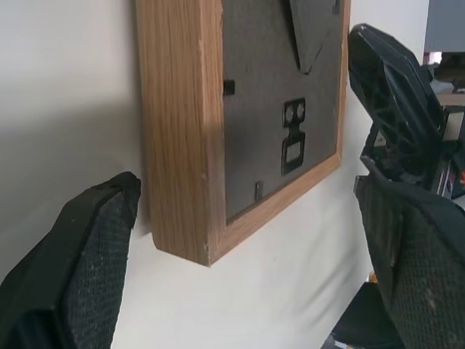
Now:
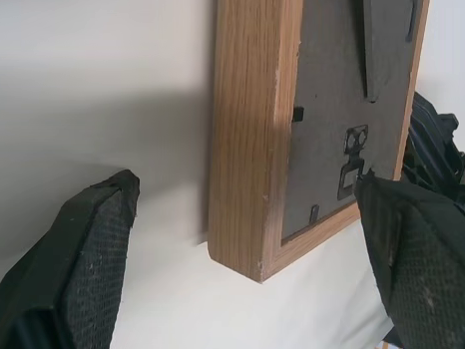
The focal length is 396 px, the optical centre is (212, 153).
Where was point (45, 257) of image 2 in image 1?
on the gripper
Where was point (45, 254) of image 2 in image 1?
on the gripper
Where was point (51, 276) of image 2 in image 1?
on the gripper
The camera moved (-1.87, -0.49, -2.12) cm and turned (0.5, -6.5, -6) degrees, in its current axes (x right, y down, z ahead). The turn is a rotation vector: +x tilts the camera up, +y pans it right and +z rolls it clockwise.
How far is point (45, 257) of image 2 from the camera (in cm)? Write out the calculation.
Same point in image 1: it moves with the camera, so can't triangulate
Depth ≈ 6.4 cm
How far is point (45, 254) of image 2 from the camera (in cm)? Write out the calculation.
Same point in image 1: it moves with the camera, so can't triangulate
Depth ≈ 6.4 cm
